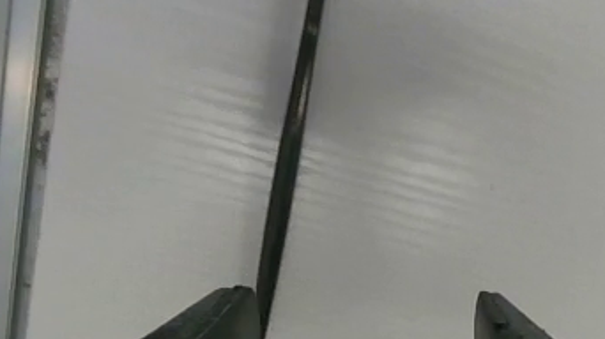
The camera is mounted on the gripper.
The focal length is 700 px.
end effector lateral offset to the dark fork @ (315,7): 1.6cm to the left.
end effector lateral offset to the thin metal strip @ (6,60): 11.8cm to the left.
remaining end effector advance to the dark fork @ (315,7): 8.7cm.
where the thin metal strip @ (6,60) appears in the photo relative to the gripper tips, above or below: Above.
